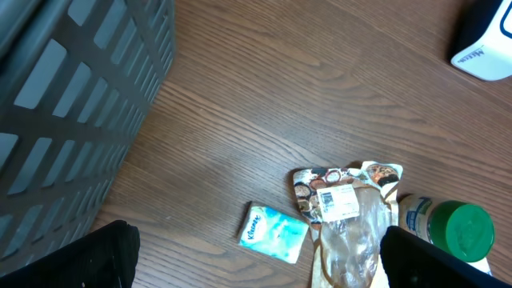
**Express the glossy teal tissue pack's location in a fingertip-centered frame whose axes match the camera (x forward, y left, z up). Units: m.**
[0.214, -0.020, -0.071]

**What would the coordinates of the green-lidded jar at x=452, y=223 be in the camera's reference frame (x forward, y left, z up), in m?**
[0.289, -0.219, -0.088]

